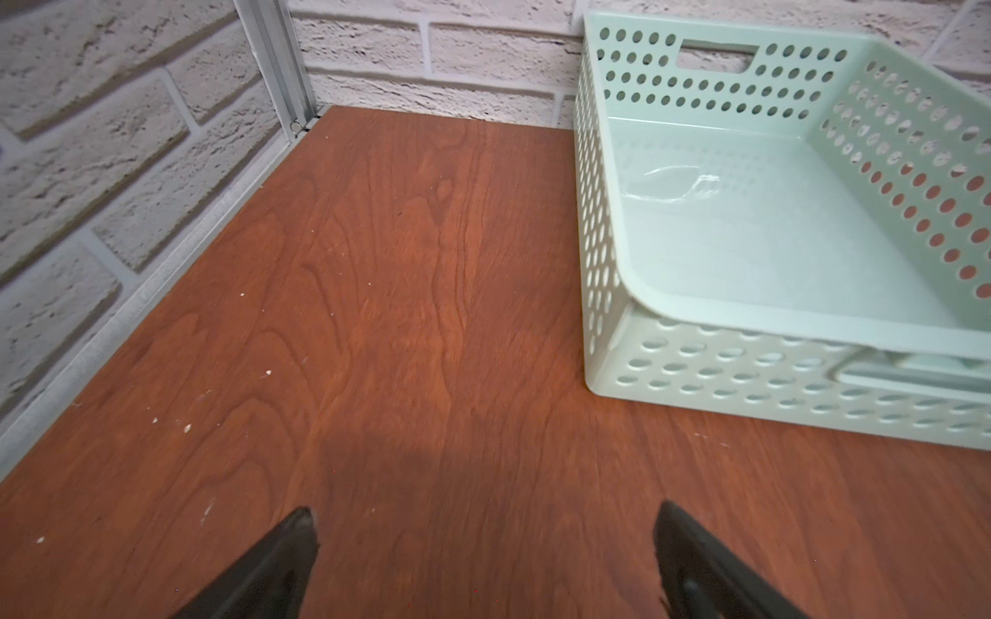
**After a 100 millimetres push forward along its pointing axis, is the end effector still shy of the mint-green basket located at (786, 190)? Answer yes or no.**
Yes

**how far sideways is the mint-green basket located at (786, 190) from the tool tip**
Right: 0.254 metres

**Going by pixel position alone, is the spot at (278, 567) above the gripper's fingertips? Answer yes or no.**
No

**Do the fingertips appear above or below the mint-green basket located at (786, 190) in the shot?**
Below

